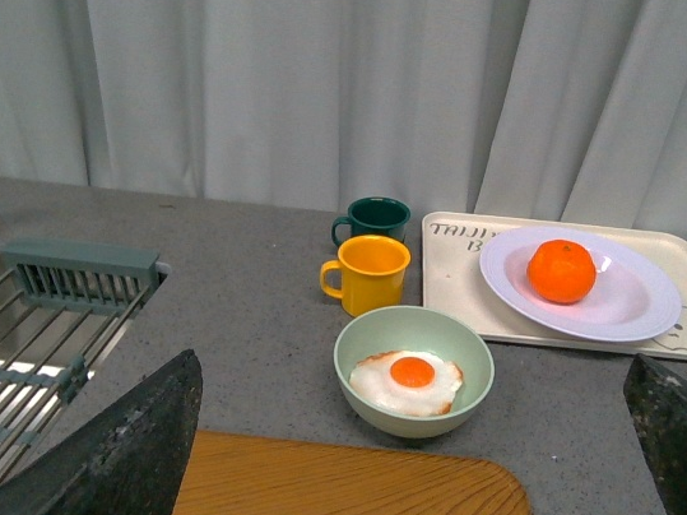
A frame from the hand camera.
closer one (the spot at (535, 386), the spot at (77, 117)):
spot at (535, 386)
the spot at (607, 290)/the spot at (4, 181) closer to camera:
spot at (607, 290)
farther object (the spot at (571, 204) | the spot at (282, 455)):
spot at (571, 204)
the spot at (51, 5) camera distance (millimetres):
688
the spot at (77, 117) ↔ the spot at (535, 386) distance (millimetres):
733
